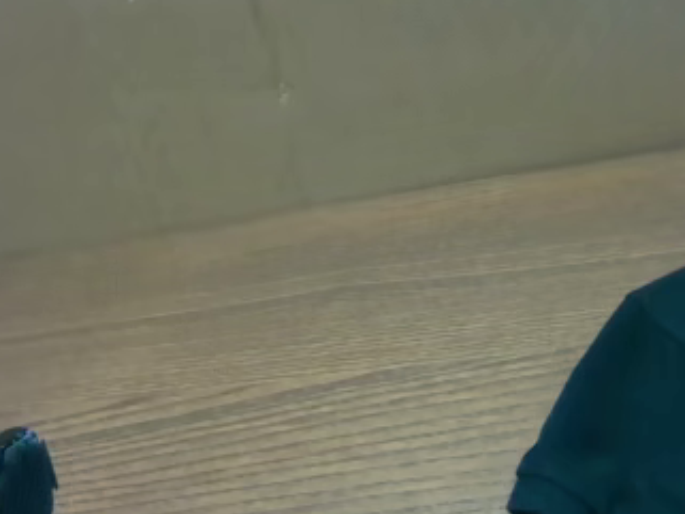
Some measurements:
farther of pixel (222, 357) and pixel (144, 114) - Pixel (144, 114)
distance camera to pixel (293, 154) - 62.4 centimetres
distance from camera to pixel (269, 28) - 56.2 centimetres
